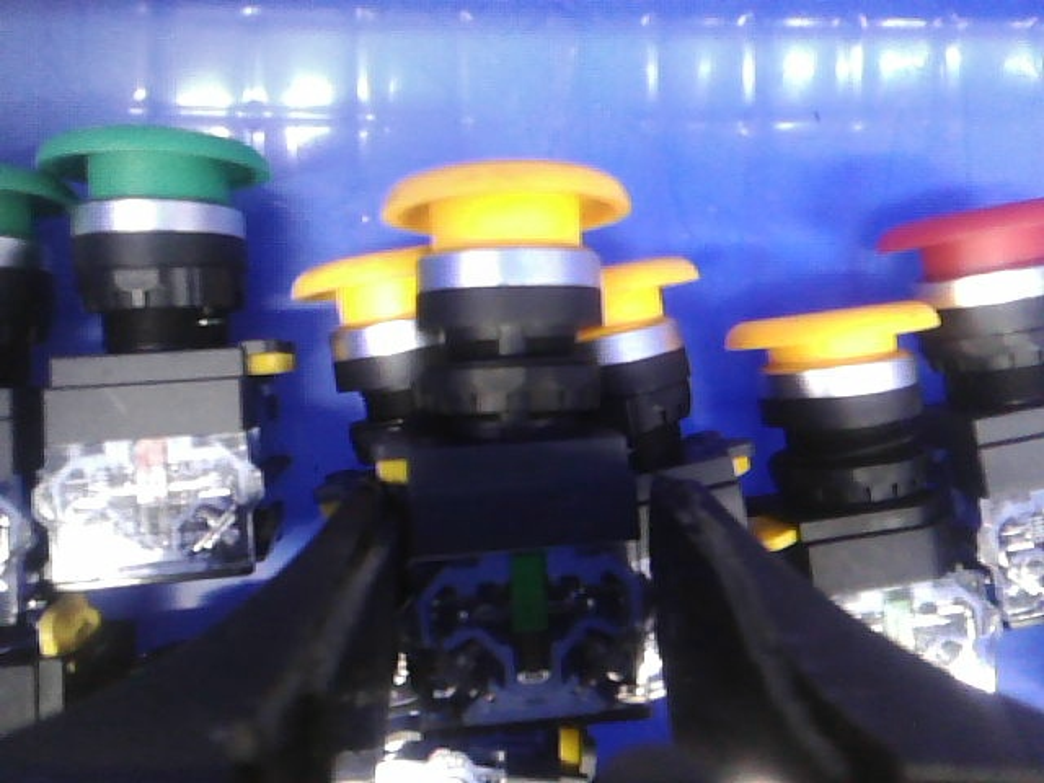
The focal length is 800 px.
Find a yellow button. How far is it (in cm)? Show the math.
Position in the image: (491, 203)
Endpoints: (383, 208), (628, 199)
Span in the image = √((628 − 383)² + (208 − 199)²) = 245 px
Physical span ≈ 3.8 cm
Distance = focal length × physical span ÷ span in the image = 800 × 3.8 ÷ 245 = 12.4 cm
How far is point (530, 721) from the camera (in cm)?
11.4
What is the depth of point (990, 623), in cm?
14.8
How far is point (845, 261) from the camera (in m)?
0.18
